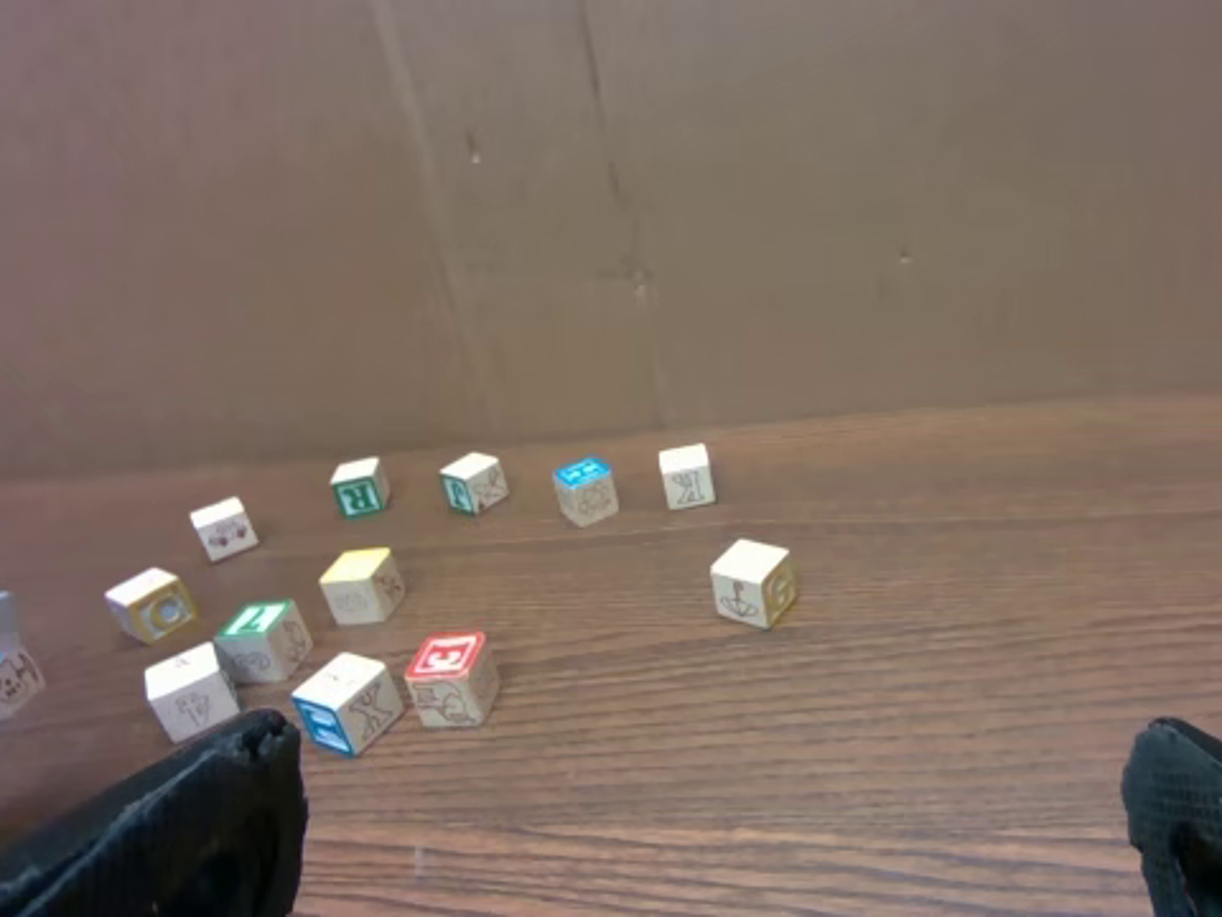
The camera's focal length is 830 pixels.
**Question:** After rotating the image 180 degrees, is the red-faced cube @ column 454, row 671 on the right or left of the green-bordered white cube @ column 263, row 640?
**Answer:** Left

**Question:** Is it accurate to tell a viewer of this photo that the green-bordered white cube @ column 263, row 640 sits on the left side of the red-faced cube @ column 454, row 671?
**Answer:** Yes

